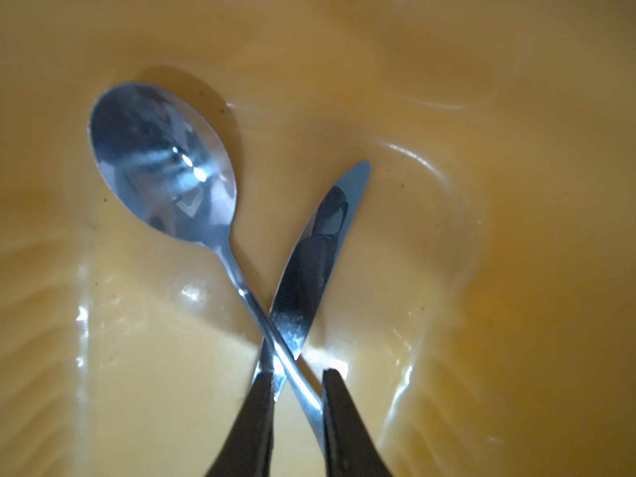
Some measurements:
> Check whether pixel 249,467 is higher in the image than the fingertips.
No.
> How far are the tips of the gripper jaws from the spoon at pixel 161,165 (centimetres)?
About 8.1 cm.
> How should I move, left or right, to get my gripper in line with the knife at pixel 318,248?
For the knife at pixel 318,248, it's right.
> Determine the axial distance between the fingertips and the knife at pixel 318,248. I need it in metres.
Roughly 0.021 m ahead of the tips.
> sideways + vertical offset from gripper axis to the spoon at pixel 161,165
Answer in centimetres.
To center the spoon at pixel 161,165 on the tool axis, the gripper moves 3.9 cm to the left and 6.9 cm up.
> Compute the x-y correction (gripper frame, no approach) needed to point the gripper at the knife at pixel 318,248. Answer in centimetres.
Move 1.0 cm to the right and 4.1 cm up.
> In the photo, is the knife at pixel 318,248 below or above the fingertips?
In the photo, the knife at pixel 318,248 is above the fingertips.
